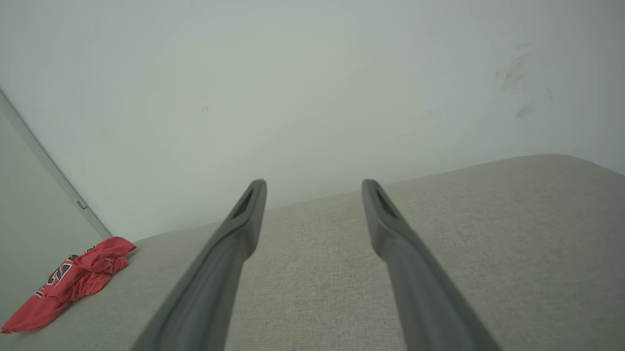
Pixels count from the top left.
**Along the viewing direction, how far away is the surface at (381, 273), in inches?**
10.9 in from the camera.

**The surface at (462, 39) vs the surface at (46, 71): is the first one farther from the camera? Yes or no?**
No.

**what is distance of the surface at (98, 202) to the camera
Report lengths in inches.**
The surface at (98, 202) sits about 33.2 in away.

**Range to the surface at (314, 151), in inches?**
25.4 in from the camera.

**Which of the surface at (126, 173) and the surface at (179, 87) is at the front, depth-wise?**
The surface at (179, 87) is closest.

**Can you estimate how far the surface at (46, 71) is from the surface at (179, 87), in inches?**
About 17.5 in.

